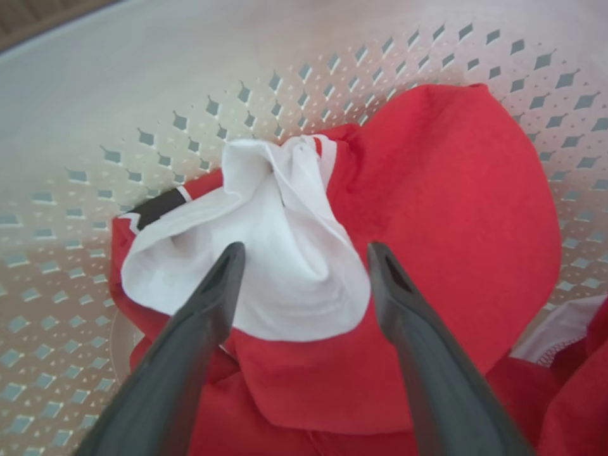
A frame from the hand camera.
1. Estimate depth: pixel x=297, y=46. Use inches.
4.7 in
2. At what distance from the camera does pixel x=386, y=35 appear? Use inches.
5.4 in
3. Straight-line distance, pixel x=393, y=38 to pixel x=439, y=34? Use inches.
1.0 in
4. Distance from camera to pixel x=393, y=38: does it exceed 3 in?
yep
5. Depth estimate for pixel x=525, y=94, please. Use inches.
6.0 in
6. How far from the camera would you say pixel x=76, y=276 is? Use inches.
5.6 in
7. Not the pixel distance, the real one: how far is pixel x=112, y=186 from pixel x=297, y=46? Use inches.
3.7 in
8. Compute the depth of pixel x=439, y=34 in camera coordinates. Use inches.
5.7 in
